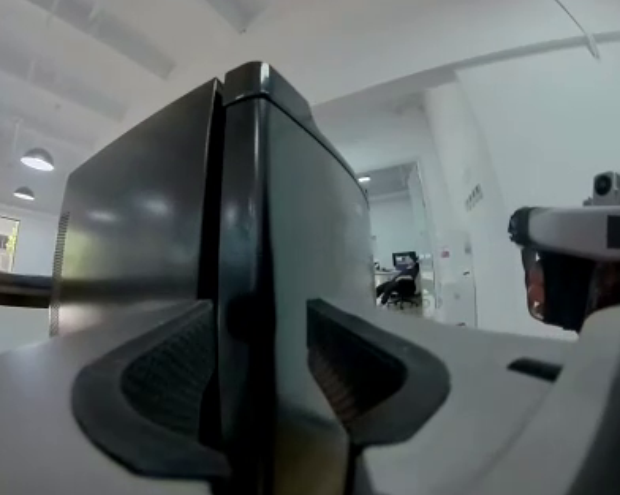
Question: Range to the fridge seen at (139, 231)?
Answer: 15 cm.

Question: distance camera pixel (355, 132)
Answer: 358 cm.

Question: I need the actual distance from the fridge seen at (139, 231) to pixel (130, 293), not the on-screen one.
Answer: 5 cm.

